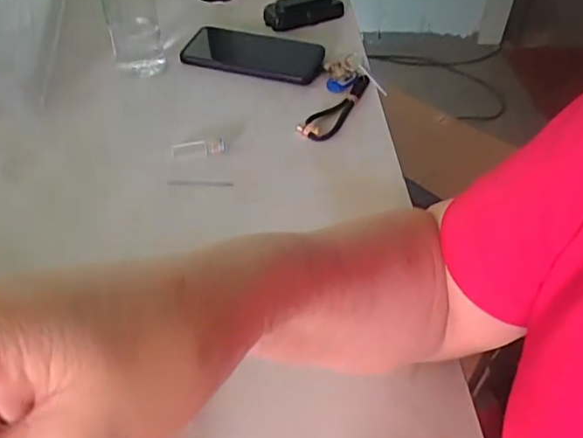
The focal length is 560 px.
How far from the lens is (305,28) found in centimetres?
77.9

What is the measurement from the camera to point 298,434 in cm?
37.4

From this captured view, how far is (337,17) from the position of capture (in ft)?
2.646

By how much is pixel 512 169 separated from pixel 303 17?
0.564 meters

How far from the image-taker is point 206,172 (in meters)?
0.555

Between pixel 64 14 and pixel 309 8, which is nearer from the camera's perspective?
pixel 64 14

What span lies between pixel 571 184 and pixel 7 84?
56.5cm

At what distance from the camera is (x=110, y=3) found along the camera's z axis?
608 mm

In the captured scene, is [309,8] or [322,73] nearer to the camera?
[322,73]

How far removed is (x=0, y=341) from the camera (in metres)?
0.152

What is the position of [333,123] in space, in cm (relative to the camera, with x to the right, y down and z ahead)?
(4.6, -10.5, 61.5)

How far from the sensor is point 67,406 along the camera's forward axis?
15.6 centimetres

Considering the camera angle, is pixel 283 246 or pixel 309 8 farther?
pixel 309 8

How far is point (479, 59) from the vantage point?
7.954 ft

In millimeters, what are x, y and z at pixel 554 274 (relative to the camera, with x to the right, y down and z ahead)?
(134, 28, 280)

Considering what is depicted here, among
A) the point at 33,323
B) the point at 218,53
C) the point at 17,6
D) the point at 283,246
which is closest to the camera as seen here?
the point at 33,323

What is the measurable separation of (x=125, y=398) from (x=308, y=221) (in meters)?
0.387

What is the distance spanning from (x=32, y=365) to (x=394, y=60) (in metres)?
2.635

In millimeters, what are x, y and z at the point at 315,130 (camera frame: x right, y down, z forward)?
(27, -95, 602)

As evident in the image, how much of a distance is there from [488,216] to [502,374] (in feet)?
0.661

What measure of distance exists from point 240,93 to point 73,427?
0.562 meters

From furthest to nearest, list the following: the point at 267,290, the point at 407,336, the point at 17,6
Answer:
the point at 17,6
the point at 407,336
the point at 267,290

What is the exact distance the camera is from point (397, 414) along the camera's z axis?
389mm
